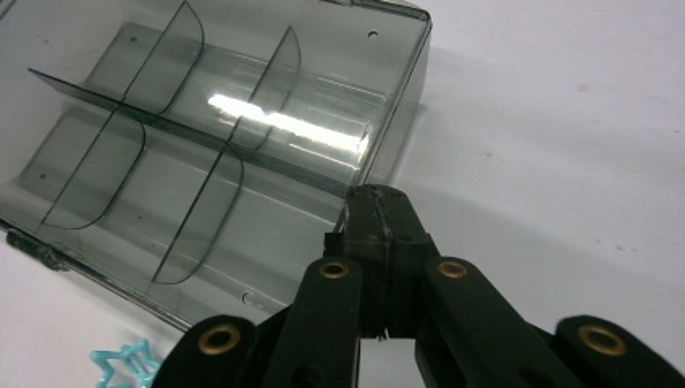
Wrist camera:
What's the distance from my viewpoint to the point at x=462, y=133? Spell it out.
fifteen centimetres
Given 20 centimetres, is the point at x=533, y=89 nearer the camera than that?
yes
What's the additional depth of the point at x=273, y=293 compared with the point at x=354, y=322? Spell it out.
eight centimetres
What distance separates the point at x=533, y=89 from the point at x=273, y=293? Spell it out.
fourteen centimetres
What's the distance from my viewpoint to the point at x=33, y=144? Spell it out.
nineteen centimetres
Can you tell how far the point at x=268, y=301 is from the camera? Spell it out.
thirteen centimetres
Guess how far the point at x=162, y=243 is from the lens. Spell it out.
sixteen centimetres
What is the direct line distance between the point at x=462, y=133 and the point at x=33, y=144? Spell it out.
twenty-two centimetres
